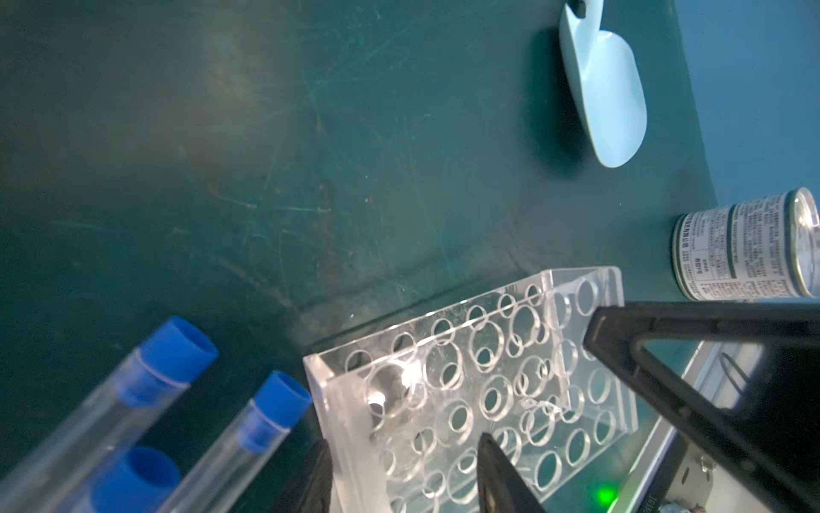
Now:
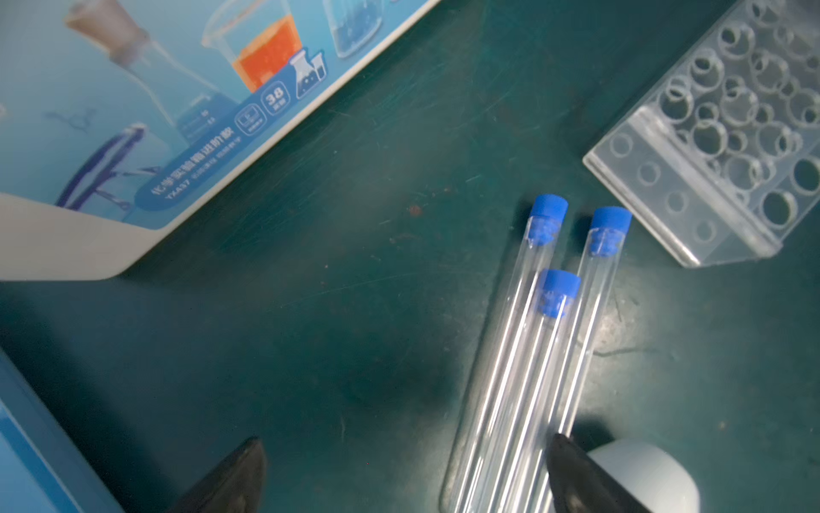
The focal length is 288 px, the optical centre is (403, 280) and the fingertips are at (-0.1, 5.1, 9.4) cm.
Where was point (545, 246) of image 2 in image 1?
[145, 409]
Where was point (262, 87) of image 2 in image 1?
out of view
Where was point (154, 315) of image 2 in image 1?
out of view
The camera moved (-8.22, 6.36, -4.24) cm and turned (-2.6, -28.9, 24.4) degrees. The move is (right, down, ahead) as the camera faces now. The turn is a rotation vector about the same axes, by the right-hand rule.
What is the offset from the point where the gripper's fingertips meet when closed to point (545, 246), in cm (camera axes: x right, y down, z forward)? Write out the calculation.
Match in image 1: (145, 409)
Lens distortion: small
With the camera's turn undone = (145, 409) rotated by (2.6, 28.9, -24.4) degrees = (388, 417)
Disparity in y = 417 − 246 = 171 px
Pixels from centre = 417 − 280 = 137 px
Depth = (focal length × move down − pixels from centre × move ahead) ÷ disparity = (288 × 6.36 − 137 × (-4.24)) ÷ 171 = (1831.68 − (-580.88)) ÷ 171 = 2412.56 ÷ 171 = 14.1 cm
Right of the camera = (x − centre x) × depth ÷ focal length = (545 − 403) × 14.1 ÷ 288 = 7.0 cm
Down from the camera = (y − centre y) × depth ÷ focal length = (246 − 280) × 14.1 ÷ 288 = -1.7 cm
Offset = (right, down, depth) − fingertips = (7.0, -1.7, 14.1) − (-0.1, 5.1, 9.4) = (7.1, -6.8, 4.7) cm
Between the fingers? no
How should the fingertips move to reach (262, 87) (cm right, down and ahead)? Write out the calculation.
Match in image 1: out of view, so can't triangulate
Estimated depth ≈ 10.7 cm
Right of the camera ≈ -5.3 cm
Down from the camera ≈ -6.7 cm
Offset = (right, down, depth) − fingertips = (-5.3, -6.7, 10.7) − (-0.1, 5.1, 9.4) = (-5.2, -11.8, 1.3) cm
Between the fingers? no
